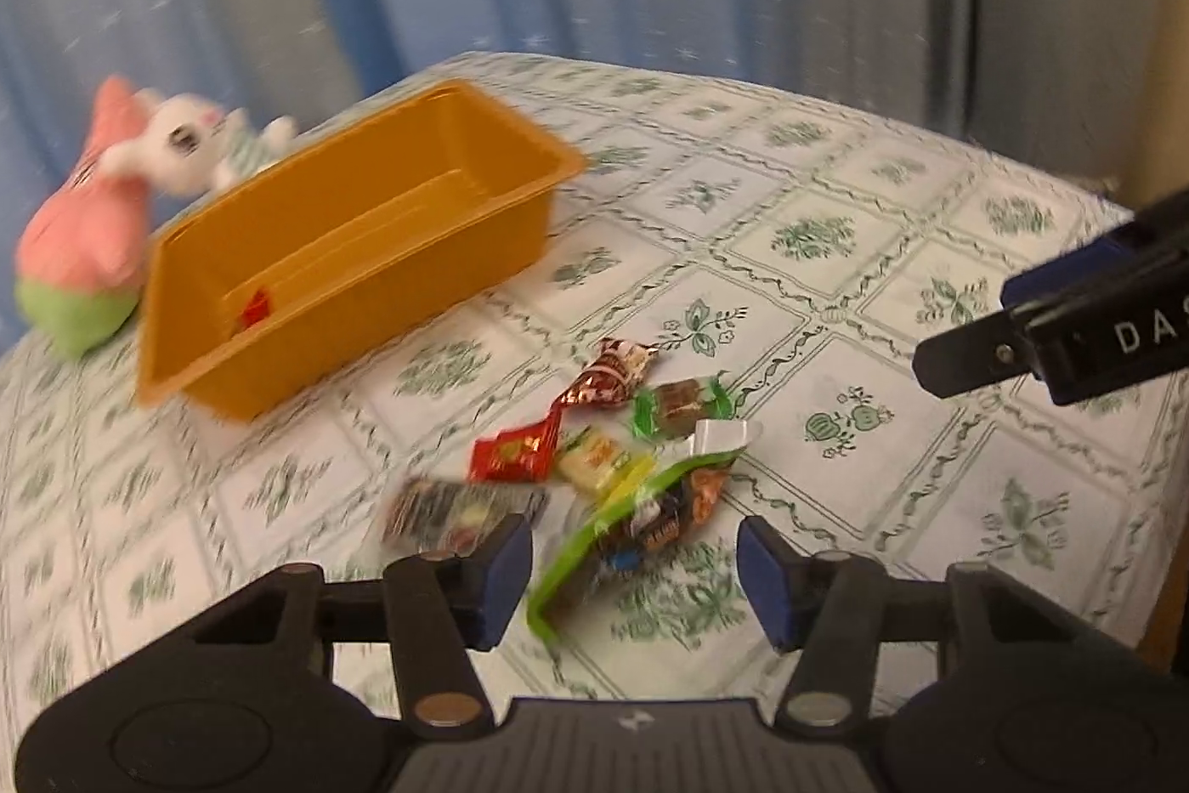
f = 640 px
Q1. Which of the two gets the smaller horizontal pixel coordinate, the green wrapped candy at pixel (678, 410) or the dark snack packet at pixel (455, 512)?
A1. the dark snack packet

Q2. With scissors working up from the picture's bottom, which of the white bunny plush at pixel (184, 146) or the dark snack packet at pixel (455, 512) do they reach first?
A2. the dark snack packet

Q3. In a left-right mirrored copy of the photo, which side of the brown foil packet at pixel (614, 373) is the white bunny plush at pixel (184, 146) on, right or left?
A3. right

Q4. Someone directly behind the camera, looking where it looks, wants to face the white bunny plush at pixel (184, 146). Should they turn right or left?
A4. left

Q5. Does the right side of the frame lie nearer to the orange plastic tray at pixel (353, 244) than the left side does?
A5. no

